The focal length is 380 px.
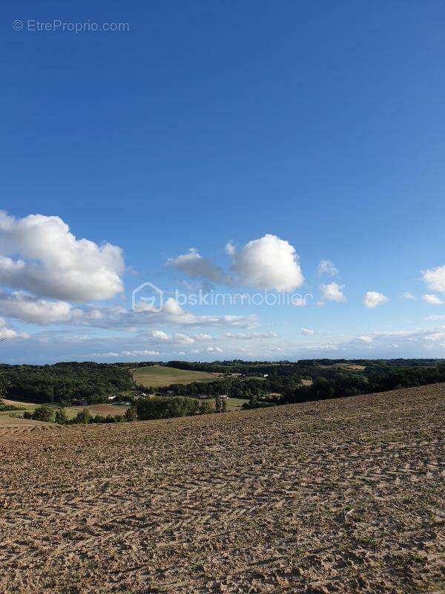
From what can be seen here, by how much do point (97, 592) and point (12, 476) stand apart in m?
11.3

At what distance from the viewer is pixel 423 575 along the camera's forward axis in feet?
21.3

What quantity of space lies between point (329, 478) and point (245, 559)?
555cm

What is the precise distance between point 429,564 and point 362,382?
2237 inches

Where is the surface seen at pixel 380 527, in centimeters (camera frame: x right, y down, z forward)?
(347, 508, 845)

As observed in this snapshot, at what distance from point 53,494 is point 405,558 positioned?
1069 centimetres

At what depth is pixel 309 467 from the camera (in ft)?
45.1

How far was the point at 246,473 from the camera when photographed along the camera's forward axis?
13625 mm

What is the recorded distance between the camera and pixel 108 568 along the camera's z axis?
7.61 meters

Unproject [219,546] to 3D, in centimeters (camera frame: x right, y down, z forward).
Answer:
(-7, 528, 811)

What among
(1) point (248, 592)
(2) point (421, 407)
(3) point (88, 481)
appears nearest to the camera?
(1) point (248, 592)

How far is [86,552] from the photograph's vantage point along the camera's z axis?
8.38 meters

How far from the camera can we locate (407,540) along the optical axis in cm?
773

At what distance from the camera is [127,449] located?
2042cm

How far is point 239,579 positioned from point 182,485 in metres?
6.12

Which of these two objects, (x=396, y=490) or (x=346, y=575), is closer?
(x=346, y=575)

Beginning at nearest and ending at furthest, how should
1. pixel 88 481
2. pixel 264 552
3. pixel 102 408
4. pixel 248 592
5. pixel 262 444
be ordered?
pixel 248 592
pixel 264 552
pixel 88 481
pixel 262 444
pixel 102 408

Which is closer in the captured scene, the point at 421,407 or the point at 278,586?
the point at 278,586

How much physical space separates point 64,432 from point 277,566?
99.3ft

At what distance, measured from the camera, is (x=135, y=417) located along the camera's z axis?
193ft

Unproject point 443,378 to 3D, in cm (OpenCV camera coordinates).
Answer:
(3195, 1176, 5553)

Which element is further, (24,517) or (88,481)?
(88,481)

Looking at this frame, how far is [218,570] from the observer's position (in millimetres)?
7230
